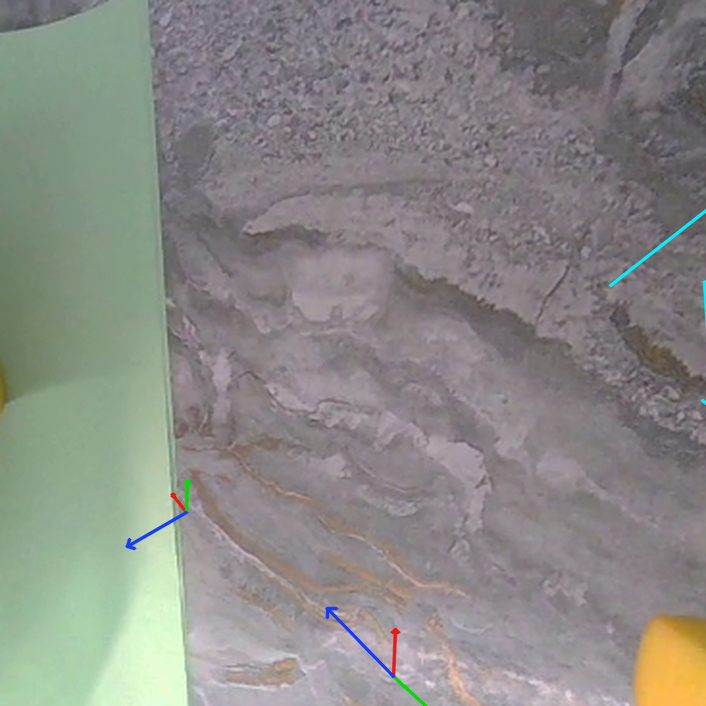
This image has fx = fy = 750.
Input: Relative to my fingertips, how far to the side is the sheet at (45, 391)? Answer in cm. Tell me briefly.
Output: Estimate: 7.3 centimetres to the left.
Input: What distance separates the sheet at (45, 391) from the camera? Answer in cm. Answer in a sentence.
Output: I'd say 21.5 centimetres.
